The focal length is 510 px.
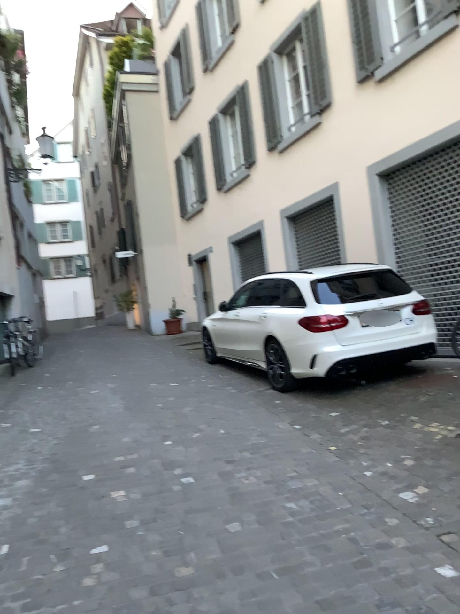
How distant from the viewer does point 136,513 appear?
10.3ft

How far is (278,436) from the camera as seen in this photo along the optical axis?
4.41 meters

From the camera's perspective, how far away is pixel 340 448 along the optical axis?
399 cm

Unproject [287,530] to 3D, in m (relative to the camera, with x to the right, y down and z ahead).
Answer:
(0.32, 1.25, 2.78)

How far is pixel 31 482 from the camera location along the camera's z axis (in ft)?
12.4

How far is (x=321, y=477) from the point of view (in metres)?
3.48

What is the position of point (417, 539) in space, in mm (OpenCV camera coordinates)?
(957, 1218, 2602)

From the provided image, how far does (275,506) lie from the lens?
309 centimetres

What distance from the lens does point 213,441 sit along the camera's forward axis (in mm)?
4406

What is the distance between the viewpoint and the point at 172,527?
9.58 feet

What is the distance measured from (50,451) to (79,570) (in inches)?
81.4

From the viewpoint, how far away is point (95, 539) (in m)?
2.85

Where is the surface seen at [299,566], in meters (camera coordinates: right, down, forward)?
(0.34, 1.27, 2.44)

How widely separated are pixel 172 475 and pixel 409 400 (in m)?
2.37
